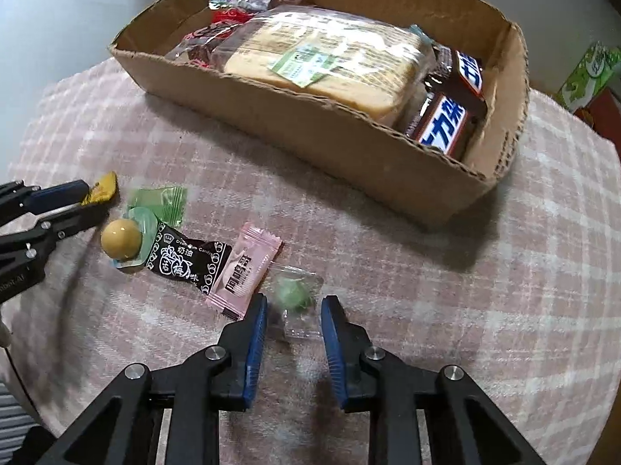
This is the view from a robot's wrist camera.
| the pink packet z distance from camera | 134 millimetres |
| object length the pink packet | 48 millimetres |
